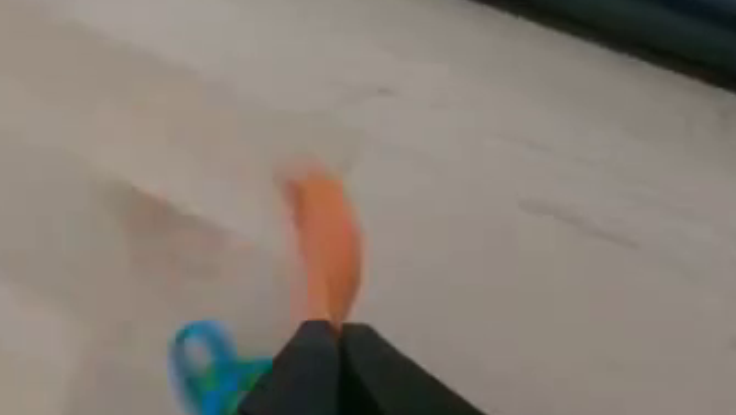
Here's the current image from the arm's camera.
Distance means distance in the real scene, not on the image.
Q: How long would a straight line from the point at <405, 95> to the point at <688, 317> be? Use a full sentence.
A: The 3D distance between the point at <405, 95> and the point at <688, 317> comes to 11.1 cm.
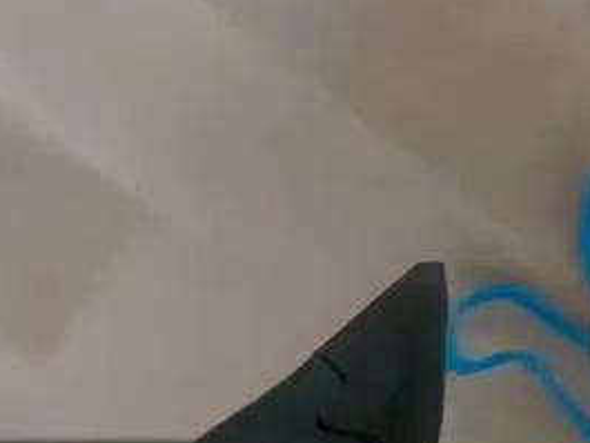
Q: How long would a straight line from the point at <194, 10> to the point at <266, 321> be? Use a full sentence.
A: The 3D distance between the point at <194, 10> and the point at <266, 321> comes to 7.1 cm.
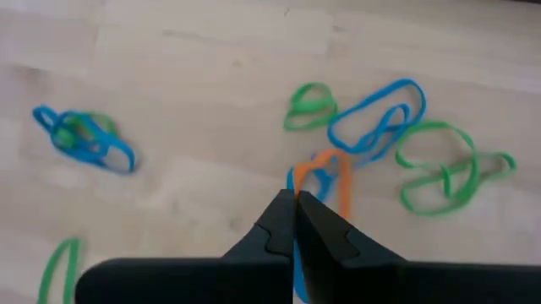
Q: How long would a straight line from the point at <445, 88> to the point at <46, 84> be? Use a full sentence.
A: The 3D distance between the point at <445, 88> and the point at <46, 84> comes to 32.3 cm.
